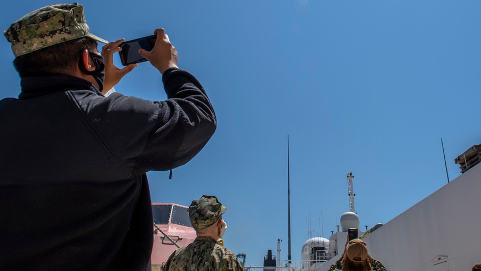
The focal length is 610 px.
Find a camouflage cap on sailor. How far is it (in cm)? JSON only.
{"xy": [48, 28], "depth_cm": 152.6}
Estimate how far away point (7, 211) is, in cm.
137.5
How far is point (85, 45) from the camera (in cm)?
157.7
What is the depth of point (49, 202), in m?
1.38
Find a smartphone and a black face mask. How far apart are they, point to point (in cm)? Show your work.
Smartphone: at (134, 50), depth ~ 181.0 cm
Black face mask: at (97, 69), depth ~ 160.5 cm
Difference in the image plane ~ 8.8 cm
Depth difference = 181.0 - 160.5 = 20.5 cm
Distance = sqrt(difference in the image plane**2 + depth difference**2) = sqrt(8.8**2 + 20.5**2) = 22.3 cm
